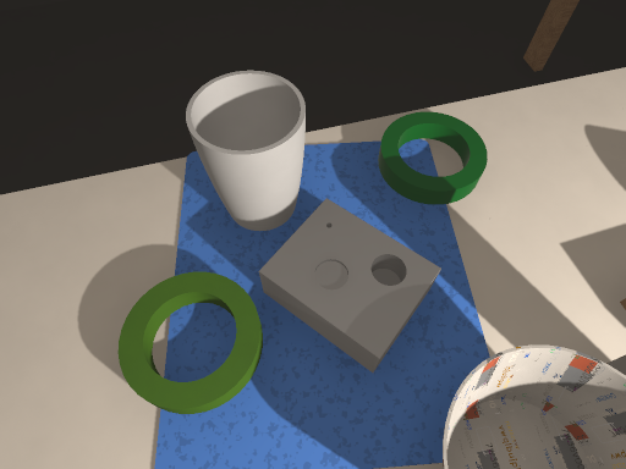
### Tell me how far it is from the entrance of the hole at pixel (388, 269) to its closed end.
2.7 cm

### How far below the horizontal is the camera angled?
59 deg

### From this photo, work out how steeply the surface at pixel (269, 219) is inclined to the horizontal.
81 deg

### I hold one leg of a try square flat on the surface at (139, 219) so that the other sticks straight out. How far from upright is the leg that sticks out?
0 deg

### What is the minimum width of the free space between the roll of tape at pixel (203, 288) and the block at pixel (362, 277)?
1.6 cm

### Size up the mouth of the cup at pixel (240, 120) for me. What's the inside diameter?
8.7 cm

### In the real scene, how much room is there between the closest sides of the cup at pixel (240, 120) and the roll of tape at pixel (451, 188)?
9.4 cm

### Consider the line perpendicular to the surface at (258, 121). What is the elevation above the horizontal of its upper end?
5 deg

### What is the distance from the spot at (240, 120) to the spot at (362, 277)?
18.6 cm

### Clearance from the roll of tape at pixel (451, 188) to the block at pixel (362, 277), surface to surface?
7.7 cm

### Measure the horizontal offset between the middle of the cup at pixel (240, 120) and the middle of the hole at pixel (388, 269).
15.5 cm

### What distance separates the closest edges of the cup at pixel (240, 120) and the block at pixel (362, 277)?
2.6 cm

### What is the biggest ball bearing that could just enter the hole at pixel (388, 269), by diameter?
3.0 cm

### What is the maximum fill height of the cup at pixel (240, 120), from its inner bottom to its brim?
12.3 cm

